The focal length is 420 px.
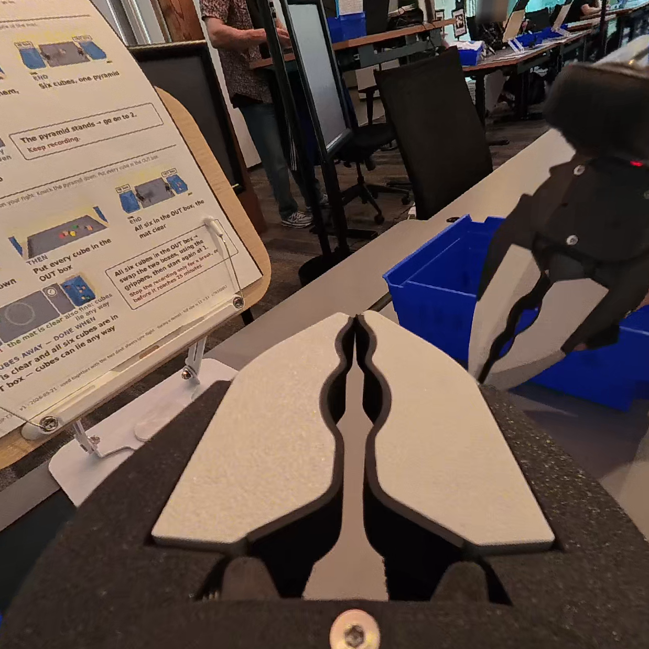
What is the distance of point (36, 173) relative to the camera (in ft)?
1.206

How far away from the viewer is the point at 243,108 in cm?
280.1

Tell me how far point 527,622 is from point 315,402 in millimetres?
54

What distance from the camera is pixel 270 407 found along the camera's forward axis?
89mm

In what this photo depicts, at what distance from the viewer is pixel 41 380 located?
1.137ft

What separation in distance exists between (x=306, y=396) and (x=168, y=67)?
3.247ft

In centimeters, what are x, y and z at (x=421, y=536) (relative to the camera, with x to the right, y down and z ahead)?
(1.6, 3.4, 6.4)

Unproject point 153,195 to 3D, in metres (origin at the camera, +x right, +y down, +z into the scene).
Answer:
(-0.159, -0.120, 0.421)

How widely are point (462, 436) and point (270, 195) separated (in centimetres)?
443.9

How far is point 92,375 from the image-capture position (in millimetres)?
367

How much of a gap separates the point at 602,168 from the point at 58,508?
55.3 cm

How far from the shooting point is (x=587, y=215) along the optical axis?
22.9 cm

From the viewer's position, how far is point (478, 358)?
0.256 metres

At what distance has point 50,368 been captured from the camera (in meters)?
0.351

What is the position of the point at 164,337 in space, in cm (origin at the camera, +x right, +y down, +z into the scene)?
(-14.6, 1.3, 40.7)

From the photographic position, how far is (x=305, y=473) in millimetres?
74
